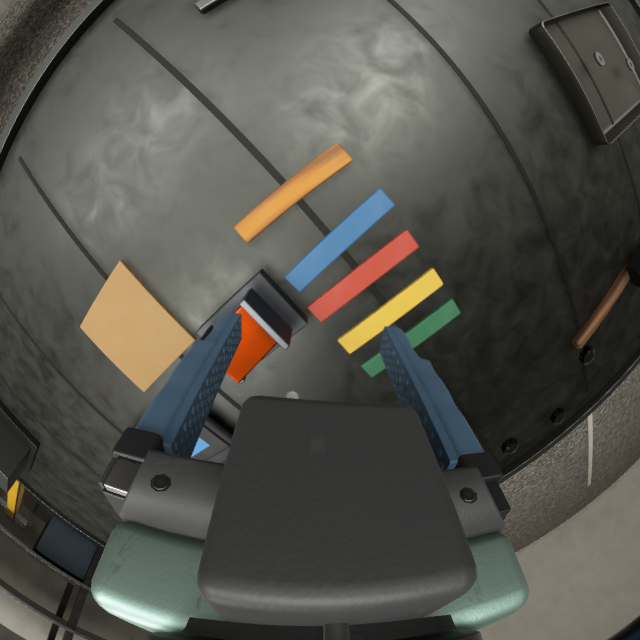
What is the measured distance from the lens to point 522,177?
1.143 ft

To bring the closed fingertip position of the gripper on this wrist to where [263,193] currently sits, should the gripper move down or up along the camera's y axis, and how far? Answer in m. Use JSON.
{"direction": "up", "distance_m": 0.175}

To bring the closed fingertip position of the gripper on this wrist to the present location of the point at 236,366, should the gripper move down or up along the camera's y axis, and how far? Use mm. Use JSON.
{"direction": "down", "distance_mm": 54}

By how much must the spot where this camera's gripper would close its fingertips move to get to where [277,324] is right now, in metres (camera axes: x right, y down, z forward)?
(-0.051, -0.001, 0.216)

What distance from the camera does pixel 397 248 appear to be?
389mm

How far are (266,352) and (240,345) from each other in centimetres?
3.7

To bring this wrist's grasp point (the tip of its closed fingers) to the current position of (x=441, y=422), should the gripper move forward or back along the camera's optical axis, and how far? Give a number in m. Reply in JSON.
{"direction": "back", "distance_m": 0.076}

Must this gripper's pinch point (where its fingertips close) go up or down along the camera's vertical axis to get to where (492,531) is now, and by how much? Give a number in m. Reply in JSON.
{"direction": "down", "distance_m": 0.038}

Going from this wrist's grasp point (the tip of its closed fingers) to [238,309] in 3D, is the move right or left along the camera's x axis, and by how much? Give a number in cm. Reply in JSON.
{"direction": "left", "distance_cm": 10.1}

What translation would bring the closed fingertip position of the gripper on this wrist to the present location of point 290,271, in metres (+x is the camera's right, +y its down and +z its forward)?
(-0.036, -0.074, 0.233)

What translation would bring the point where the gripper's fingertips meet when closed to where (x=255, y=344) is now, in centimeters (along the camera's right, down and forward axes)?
(-8.1, 2.5, 21.8)

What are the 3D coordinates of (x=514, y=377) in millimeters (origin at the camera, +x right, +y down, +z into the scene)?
(389, 115, 498)

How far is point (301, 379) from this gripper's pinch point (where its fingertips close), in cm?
32.9

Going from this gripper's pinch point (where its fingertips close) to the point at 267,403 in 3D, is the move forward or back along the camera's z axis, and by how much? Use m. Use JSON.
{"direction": "back", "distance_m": 0.121}

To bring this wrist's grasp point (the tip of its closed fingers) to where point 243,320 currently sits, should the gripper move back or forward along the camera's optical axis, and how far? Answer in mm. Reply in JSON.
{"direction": "forward", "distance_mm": 210}

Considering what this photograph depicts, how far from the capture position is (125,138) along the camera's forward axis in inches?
12.45

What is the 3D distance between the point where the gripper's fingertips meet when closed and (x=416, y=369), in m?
0.066

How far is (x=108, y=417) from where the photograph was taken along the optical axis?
529 millimetres

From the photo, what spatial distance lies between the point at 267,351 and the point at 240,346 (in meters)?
0.037

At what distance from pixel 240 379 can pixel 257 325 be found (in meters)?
0.077
